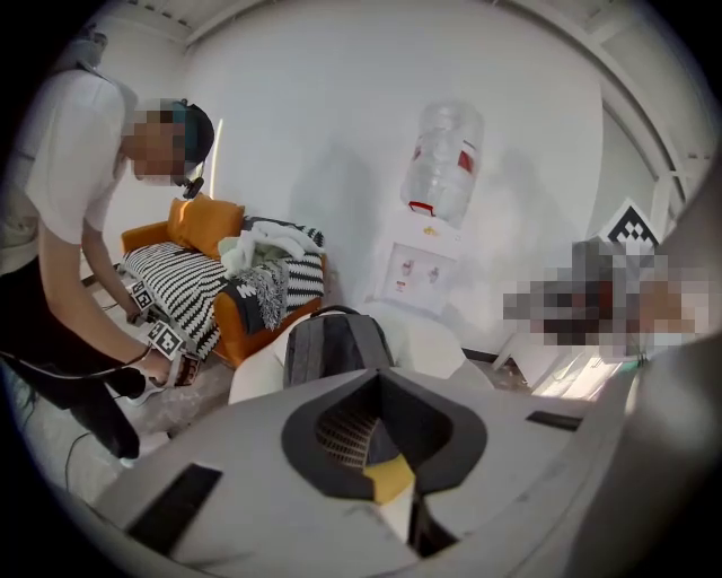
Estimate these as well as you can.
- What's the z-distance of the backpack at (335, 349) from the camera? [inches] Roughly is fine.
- about 17 inches
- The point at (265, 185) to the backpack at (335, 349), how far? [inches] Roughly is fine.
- about 42 inches
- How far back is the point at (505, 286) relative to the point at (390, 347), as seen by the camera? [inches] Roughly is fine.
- about 12 inches
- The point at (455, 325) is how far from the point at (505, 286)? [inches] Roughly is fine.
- about 16 inches
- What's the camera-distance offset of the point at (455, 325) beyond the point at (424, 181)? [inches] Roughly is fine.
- about 18 inches
